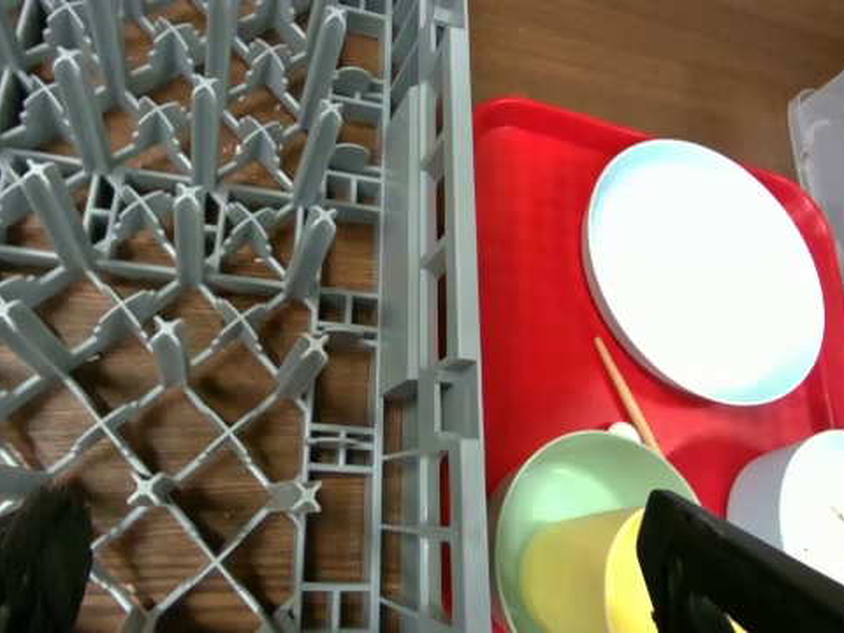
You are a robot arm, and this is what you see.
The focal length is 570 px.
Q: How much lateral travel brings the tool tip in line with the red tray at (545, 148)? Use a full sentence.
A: I need to move sideways to line up with the red tray at (545, 148), and the move is 0.123 metres to the right.
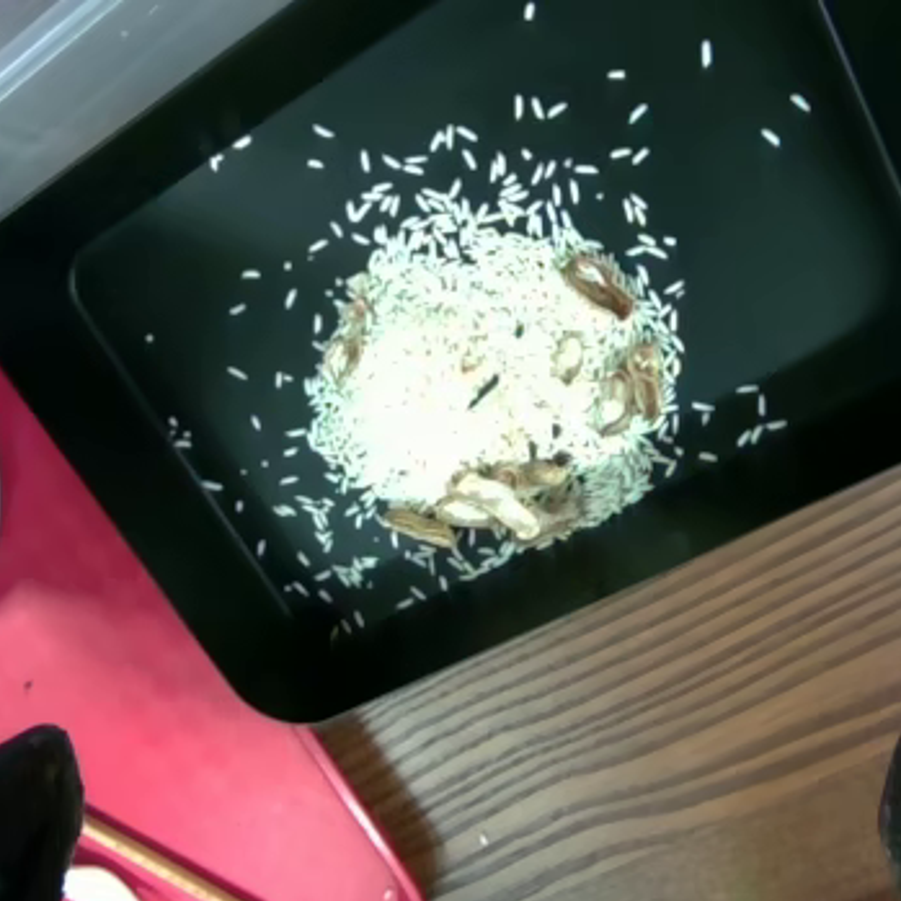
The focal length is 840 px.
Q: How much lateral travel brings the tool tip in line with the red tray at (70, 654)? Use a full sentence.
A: I need to move sideways to line up with the red tray at (70, 654), and the move is 0.165 metres to the left.
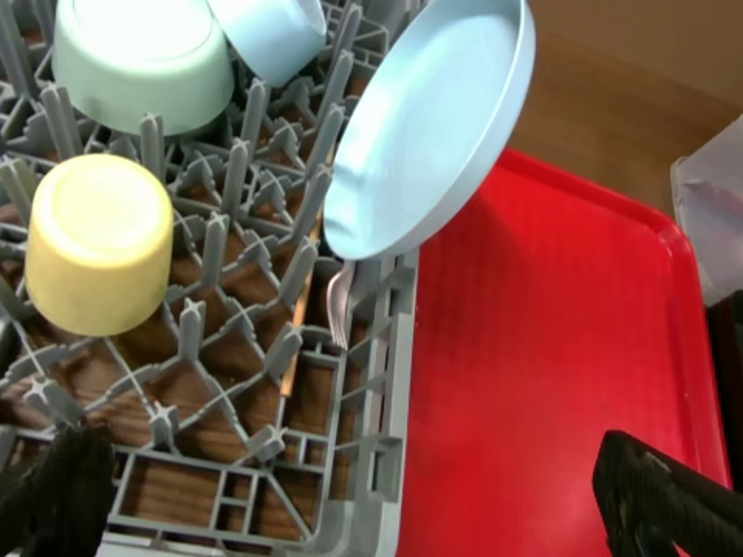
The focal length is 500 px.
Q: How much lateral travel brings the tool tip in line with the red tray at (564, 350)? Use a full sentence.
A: I need to move sideways to line up with the red tray at (564, 350), and the move is 0.175 metres to the right.
